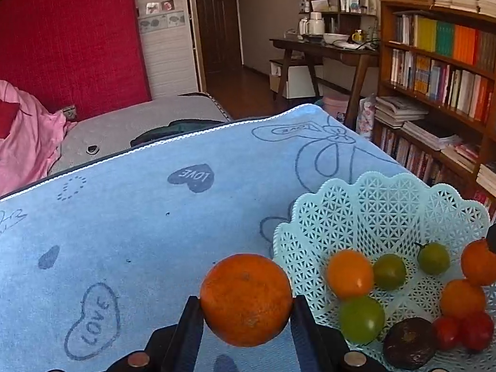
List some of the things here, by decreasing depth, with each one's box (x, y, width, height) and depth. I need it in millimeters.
1. wooden desk: [271, 38, 108, 92]; 1400 mm
2. green tomato: [418, 242, 32, 34]; 215 mm
3. green tomato: [373, 254, 34, 37]; 212 mm
4. green tomato: [339, 296, 46, 49]; 179 mm
5. red tomato: [433, 316, 27, 34]; 164 mm
6. dark brown avocado: [383, 317, 54, 53]; 160 mm
7. red tomato: [460, 312, 34, 40]; 145 mm

